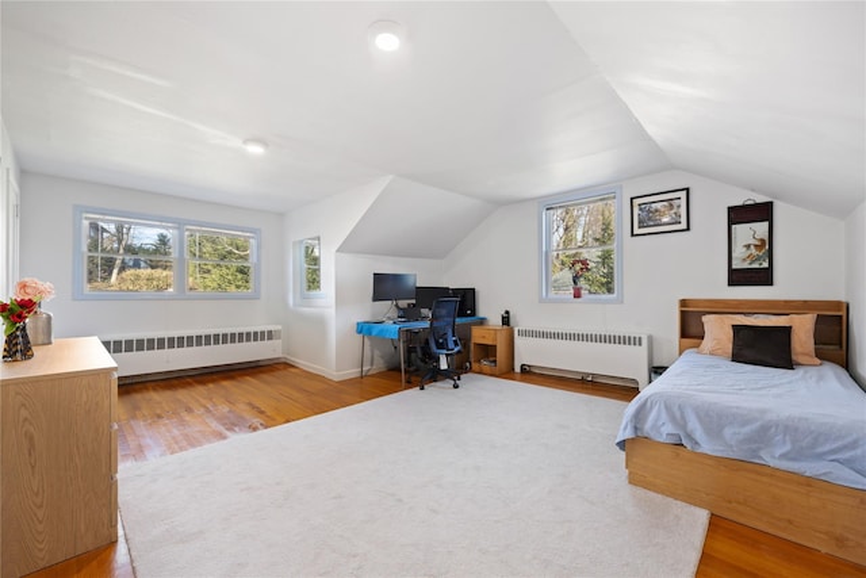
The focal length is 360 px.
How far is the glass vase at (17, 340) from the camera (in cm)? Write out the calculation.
Edges: (19, 323), (19, 361)
True size ≈ 20.2 cm
Size in the image = 361 − 323 = 38 px
Depth = focal length × true size / size in the image = 360 × 20.2 / 38 = 191.4 cm
